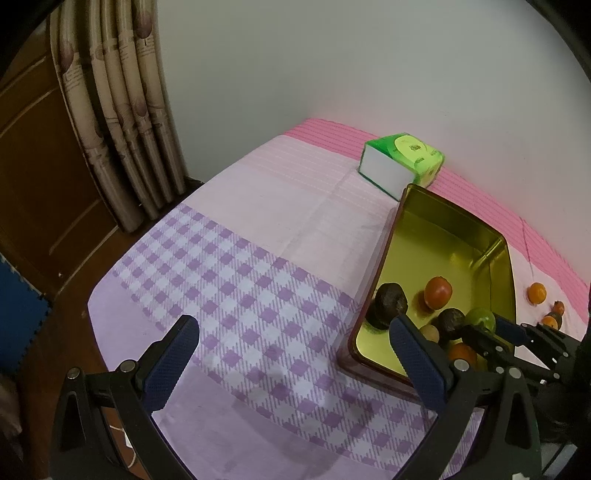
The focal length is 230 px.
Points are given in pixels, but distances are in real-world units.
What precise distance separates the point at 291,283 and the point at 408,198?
0.197 m

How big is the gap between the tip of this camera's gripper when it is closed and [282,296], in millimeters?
86

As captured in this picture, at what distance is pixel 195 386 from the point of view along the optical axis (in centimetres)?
16.0

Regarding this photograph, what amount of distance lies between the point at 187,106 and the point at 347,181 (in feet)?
2.481

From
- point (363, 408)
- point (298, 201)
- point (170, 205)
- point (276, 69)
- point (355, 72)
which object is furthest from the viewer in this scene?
point (170, 205)

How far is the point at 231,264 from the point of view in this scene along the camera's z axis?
0.235 m

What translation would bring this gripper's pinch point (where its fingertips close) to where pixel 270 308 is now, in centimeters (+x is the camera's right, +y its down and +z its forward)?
(-2.2, 1.9, 7.8)

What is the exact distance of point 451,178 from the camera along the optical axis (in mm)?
379

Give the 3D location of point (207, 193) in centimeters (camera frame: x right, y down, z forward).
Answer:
(-12.6, -8.3, 30.2)

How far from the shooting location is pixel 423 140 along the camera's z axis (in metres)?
0.394

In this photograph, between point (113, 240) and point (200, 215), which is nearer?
point (200, 215)

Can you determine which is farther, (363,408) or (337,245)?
(337,245)

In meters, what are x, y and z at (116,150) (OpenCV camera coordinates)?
(-0.682, -0.388, 0.607)

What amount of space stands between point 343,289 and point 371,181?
20.0cm

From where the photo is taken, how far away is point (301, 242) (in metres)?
0.257

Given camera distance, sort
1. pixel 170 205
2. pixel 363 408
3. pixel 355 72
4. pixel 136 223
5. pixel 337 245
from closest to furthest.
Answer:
1. pixel 363 408
2. pixel 337 245
3. pixel 355 72
4. pixel 136 223
5. pixel 170 205

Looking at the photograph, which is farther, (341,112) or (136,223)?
(136,223)

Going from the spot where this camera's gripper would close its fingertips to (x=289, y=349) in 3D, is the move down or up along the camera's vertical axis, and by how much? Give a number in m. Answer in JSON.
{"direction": "down", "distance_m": 0.051}

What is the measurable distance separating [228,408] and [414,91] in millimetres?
572

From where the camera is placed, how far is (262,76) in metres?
0.470

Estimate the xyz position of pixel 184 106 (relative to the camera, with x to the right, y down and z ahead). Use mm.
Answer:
(-435, -570, 687)

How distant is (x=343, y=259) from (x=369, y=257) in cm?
3.2

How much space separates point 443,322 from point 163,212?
1174 millimetres

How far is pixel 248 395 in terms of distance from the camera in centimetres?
16.0

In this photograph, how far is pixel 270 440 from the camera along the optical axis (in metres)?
0.137

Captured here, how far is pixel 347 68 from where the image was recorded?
36.4 cm

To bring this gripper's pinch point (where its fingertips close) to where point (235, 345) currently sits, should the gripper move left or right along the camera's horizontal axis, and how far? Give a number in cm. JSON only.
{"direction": "left", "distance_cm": 5.3}
